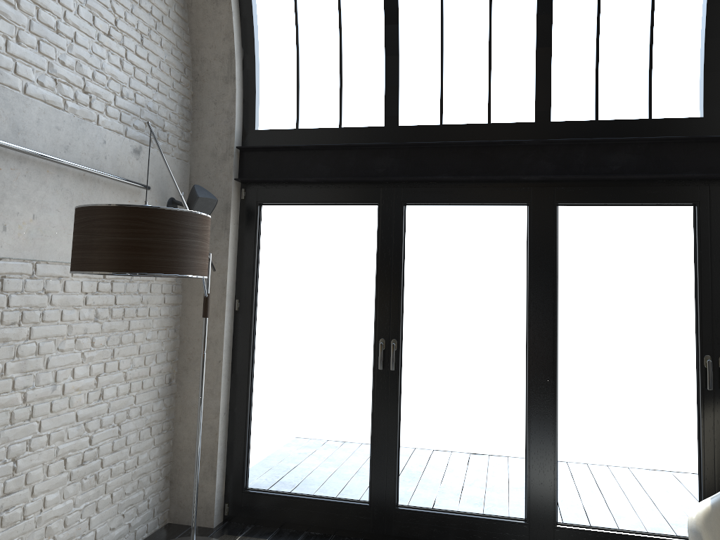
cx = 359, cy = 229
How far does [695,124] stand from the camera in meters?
3.90

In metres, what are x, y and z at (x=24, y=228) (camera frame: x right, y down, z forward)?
(-1.60, 0.00, 2.98)

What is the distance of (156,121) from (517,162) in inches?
93.9

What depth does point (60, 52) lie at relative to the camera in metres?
3.21

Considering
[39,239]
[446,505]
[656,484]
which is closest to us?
[39,239]

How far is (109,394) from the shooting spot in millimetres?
3623

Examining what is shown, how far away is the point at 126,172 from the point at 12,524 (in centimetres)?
194

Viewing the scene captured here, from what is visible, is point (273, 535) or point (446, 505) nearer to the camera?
point (273, 535)

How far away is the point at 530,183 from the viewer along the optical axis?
4.11 meters

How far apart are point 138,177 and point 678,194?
11.1 ft

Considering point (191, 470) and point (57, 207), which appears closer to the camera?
point (57, 207)

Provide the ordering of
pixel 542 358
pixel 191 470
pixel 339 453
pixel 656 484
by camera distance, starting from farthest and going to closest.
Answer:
pixel 339 453 > pixel 656 484 > pixel 191 470 > pixel 542 358

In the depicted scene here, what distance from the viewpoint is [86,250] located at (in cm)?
244

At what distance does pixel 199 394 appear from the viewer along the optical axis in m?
3.95

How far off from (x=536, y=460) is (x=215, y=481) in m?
2.14

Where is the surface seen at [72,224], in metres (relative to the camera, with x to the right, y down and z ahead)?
(-1.53, -0.03, 3.30)

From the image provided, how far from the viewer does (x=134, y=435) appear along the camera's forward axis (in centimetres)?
388

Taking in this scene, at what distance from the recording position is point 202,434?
429 cm

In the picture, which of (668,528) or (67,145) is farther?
(668,528)

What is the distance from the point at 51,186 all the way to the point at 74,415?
1.22m

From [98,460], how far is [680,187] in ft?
12.6

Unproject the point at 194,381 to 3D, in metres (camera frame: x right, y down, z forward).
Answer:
(-1.16, 1.06, 4.35)

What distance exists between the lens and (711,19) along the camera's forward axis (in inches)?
152
